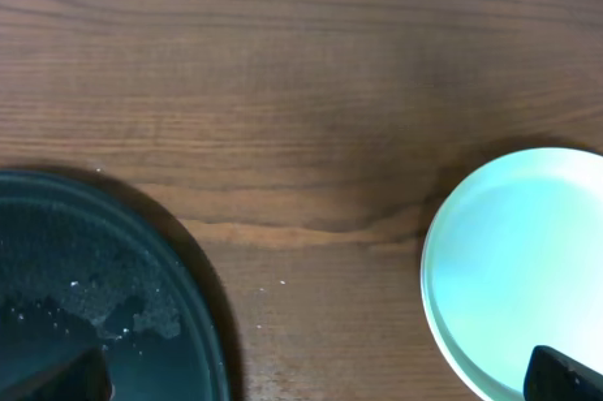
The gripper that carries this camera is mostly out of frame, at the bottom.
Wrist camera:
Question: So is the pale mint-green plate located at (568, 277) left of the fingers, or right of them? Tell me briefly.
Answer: From what I can see, right.

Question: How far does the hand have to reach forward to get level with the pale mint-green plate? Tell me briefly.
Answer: Something like 7.4 inches.

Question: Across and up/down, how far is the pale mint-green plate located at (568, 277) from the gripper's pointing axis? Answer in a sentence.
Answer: It's 7.2 inches right and 3.4 inches down in the gripper's frame.

